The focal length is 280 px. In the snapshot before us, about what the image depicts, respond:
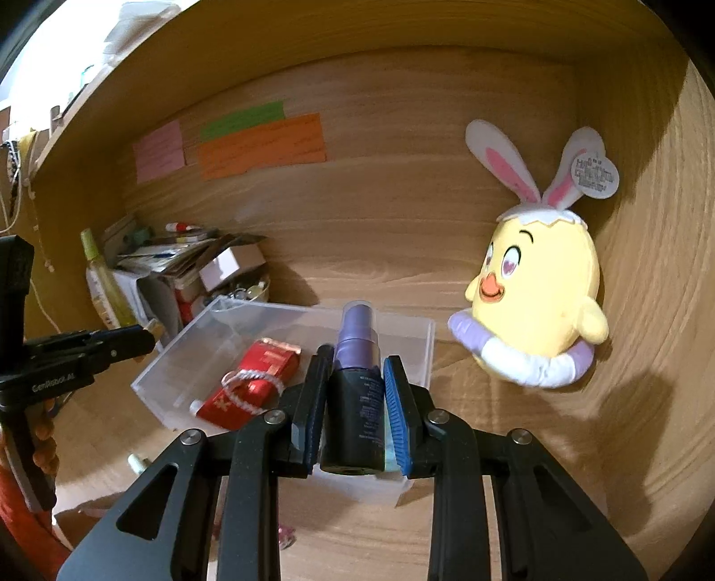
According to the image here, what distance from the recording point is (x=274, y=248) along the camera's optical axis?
39.9 centimetres

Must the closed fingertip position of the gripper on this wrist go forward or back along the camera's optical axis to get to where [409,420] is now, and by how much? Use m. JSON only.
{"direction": "back", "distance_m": 0.056}

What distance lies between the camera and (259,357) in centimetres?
29.1

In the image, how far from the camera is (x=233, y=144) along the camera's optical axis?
32.2 centimetres

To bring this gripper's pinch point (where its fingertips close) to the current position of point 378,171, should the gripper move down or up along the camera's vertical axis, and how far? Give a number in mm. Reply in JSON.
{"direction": "up", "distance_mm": 188}

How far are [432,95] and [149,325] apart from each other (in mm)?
365

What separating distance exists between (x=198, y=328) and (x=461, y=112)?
39.0 cm

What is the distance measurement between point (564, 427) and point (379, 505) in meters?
0.20

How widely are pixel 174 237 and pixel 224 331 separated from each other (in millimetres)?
204

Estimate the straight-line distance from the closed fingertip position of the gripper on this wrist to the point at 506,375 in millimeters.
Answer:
142

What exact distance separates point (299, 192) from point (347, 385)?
0.30 m

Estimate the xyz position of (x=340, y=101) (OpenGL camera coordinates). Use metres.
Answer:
(-0.014, 0.232, -0.268)

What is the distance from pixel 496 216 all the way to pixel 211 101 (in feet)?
1.39

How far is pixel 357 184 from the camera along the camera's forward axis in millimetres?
322

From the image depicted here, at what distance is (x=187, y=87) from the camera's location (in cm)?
22.7

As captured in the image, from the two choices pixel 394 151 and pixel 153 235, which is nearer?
pixel 394 151

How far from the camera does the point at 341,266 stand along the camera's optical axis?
389mm

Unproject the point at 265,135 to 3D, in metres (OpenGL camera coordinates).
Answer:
(-0.115, 0.214, -0.309)

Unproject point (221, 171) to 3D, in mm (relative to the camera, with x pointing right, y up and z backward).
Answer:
(-194, 187, -348)

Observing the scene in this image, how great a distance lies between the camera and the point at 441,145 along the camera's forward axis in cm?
27.1

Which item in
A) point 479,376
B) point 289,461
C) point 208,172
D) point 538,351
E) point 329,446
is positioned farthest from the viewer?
point 208,172

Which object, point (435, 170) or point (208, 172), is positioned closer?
point (435, 170)

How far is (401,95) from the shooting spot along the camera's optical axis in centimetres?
24.9

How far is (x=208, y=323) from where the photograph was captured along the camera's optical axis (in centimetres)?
29.9

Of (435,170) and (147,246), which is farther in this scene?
(147,246)

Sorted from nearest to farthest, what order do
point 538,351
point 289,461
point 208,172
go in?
point 289,461 → point 538,351 → point 208,172

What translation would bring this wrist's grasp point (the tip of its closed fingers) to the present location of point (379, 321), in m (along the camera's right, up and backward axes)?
(0.026, 0.013, -0.139)
